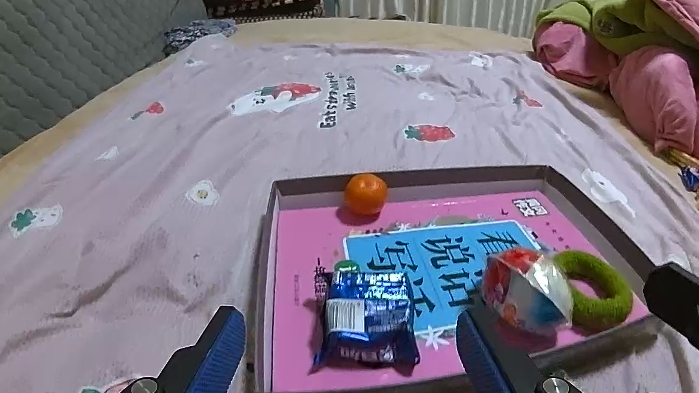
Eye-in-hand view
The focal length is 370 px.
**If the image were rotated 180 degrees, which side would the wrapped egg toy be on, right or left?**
left

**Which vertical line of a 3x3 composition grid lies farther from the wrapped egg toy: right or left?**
left

